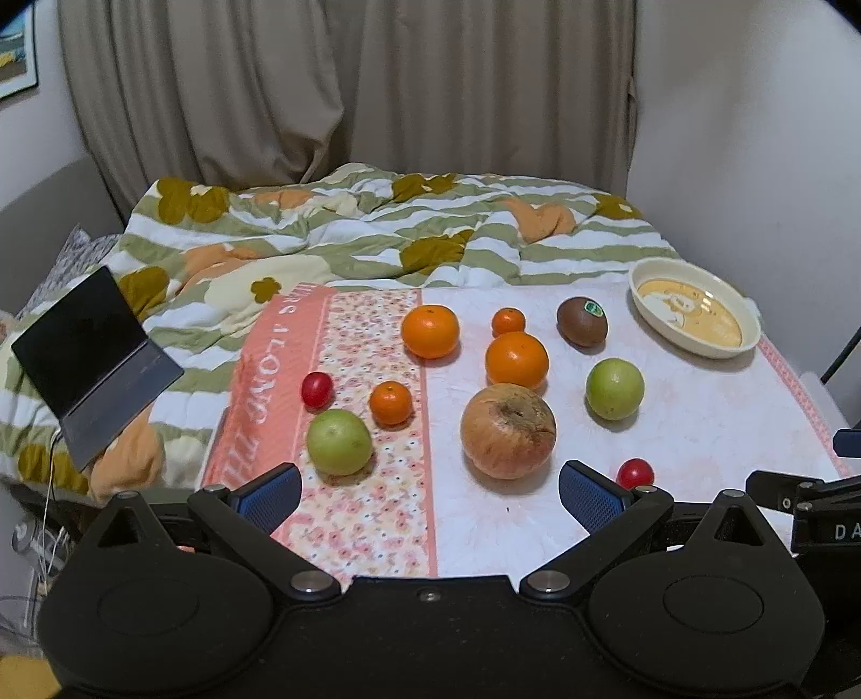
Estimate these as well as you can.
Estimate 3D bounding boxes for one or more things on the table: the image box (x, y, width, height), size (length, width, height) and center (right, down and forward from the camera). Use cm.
pomegranate: [461, 383, 95, 97], [6.5, 6.2, 6.0], [5.6, 7.0, 29.2] cm
green apple: [306, 409, 67, 66], [4.8, 3.6, 4.5], [-6.8, 7.6, 29.5] cm
green apple: [585, 358, 60, 62], [5.1, 4.7, 4.8], [16.2, 4.1, 33.4] cm
orange fruit: [369, 381, 43, 45], [3.4, 2.6, 3.0], [-3.2, 4.9, 33.6] cm
orange fruit: [401, 305, 59, 54], [5.5, 3.8, 4.2], [0.0, -1.2, 39.3] cm

